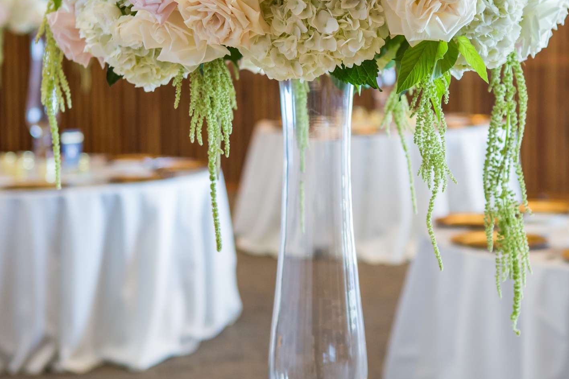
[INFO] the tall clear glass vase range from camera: 6.6 ft
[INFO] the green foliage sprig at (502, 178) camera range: 6.7 ft
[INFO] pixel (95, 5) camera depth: 6.6 ft
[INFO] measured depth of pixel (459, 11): 6.1 ft
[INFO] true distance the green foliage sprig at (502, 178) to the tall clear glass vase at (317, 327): 1.0 ft
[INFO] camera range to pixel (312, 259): 6.7 ft
